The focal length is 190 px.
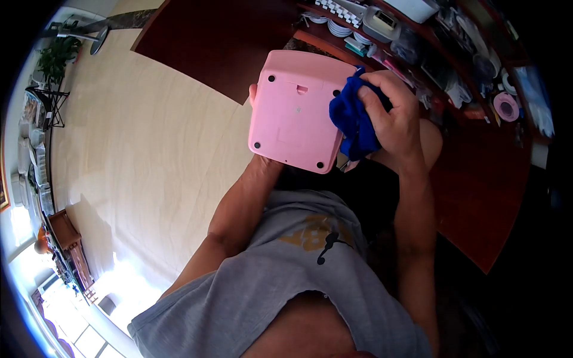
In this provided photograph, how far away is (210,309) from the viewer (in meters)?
0.161

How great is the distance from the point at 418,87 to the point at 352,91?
71.6cm

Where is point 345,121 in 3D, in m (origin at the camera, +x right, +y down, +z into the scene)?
(0.085, -0.083, 0.220)

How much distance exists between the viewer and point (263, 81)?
237 millimetres

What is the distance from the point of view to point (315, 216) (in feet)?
1.184

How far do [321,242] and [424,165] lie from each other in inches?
8.47

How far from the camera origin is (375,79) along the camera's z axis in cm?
18.1

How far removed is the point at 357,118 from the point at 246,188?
0.725ft

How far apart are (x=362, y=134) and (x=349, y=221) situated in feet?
0.773

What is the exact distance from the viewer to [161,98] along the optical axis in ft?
2.741

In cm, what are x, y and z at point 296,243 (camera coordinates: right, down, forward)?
(2.9, 10.3, 31.7)

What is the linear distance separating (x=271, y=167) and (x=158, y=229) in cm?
114.7

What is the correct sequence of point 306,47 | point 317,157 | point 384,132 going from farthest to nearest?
1. point 306,47
2. point 317,157
3. point 384,132

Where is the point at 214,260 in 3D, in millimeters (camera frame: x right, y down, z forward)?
(-109, 127, 277)

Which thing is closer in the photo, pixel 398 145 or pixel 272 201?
pixel 398 145

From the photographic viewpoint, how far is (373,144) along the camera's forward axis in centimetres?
22.9

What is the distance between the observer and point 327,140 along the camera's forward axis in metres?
0.251

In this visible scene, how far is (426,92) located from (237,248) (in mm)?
955

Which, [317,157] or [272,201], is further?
[272,201]

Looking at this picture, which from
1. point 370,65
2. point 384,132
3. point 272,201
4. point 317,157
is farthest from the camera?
point 370,65

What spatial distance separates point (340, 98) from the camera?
20.3 centimetres

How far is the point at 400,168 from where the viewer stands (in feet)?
0.724
